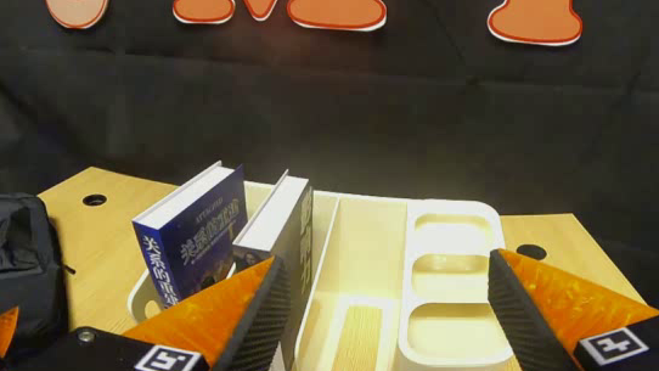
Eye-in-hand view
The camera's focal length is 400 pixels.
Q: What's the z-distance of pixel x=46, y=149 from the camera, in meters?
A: 0.881 meters
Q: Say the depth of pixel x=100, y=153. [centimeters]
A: 83.7 centimeters
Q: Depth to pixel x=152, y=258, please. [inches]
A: 12.2 inches
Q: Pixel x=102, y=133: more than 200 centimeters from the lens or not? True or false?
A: False
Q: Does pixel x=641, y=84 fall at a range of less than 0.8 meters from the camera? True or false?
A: True
